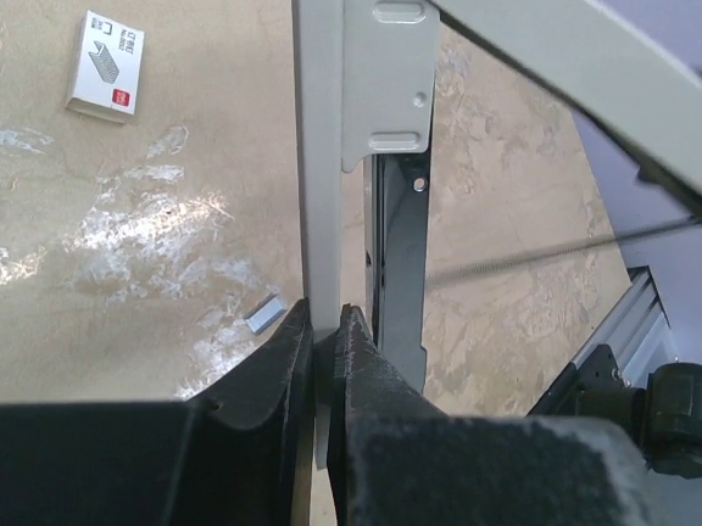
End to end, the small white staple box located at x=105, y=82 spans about 6 centimetres.
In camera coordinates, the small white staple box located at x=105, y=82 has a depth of 25 centimetres.
